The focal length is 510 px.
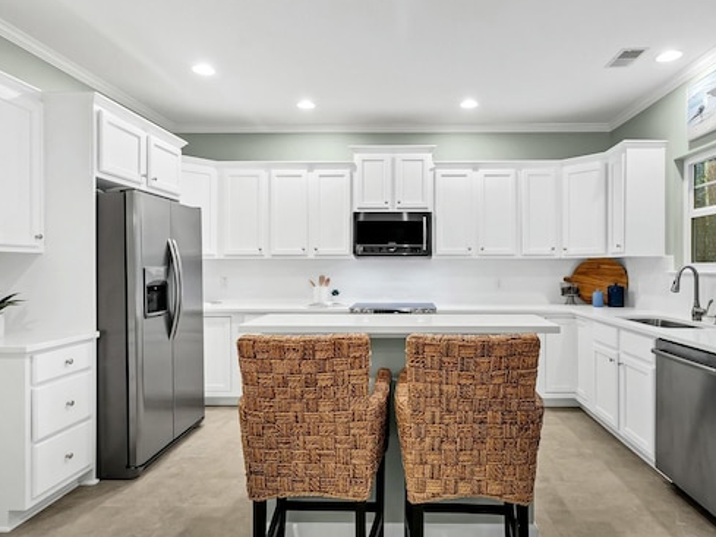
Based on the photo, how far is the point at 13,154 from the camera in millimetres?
3006

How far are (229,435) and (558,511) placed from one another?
2513mm

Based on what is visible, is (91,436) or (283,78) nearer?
(91,436)

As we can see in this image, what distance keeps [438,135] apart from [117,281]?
136 inches

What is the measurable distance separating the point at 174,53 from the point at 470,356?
316 cm

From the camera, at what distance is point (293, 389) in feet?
5.68

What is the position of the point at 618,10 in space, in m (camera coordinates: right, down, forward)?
(1.51, -1.49, 2.87)

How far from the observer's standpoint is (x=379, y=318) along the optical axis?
2.35 m

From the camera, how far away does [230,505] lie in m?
2.84

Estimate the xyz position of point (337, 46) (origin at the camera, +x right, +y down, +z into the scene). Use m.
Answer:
(-0.13, -1.49, 3.45)

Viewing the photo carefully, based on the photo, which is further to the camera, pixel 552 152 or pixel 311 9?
pixel 552 152

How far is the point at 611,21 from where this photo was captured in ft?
9.83

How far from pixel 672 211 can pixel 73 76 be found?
15.8 feet

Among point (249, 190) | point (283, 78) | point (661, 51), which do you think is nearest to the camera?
point (661, 51)

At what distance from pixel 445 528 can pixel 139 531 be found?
1.52 metres

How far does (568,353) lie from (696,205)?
1.64 meters

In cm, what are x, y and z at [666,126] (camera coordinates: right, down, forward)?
(254, -117, 403)

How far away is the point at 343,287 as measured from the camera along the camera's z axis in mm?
5426

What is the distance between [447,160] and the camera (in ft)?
17.4

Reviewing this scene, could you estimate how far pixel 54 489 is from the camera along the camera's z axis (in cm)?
283

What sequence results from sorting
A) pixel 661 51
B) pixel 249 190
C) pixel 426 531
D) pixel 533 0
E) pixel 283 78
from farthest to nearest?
1. pixel 249 190
2. pixel 283 78
3. pixel 661 51
4. pixel 533 0
5. pixel 426 531

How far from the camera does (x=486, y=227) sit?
498 centimetres

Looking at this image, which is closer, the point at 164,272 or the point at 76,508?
the point at 76,508
